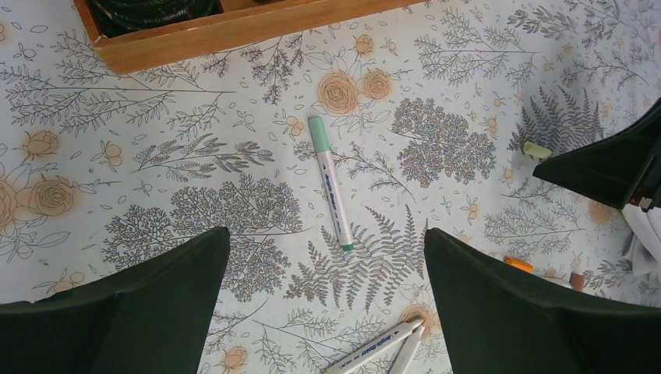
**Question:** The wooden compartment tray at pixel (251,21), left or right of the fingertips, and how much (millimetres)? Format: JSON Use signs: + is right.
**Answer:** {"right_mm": -58}

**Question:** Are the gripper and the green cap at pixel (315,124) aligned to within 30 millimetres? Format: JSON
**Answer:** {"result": false}

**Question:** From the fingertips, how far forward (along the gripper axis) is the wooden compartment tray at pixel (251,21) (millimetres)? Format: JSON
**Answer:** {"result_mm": 174}

